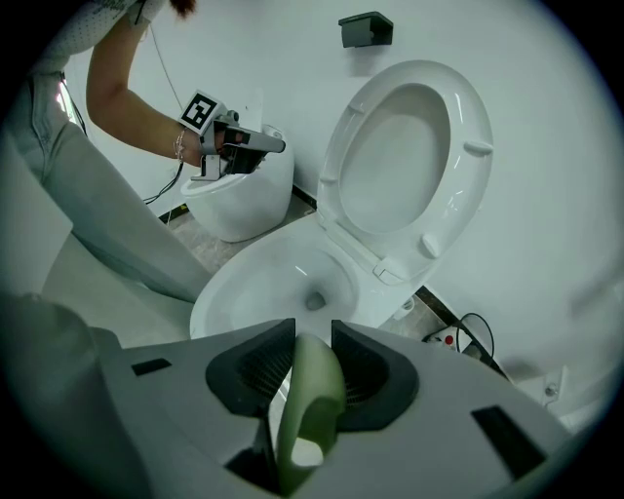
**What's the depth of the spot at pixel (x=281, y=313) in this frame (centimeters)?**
The camera is 45.6 centimeters from the spot at pixel (x=281, y=313).

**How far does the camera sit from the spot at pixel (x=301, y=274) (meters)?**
I'd say 0.475 meters.

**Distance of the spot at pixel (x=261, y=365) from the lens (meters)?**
I'd estimate 0.066 meters.

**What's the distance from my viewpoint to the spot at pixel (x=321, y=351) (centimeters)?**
About 9.4 centimeters.

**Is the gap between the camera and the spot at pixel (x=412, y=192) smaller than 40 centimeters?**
yes

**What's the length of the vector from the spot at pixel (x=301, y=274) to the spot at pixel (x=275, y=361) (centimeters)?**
~39.6 centimeters

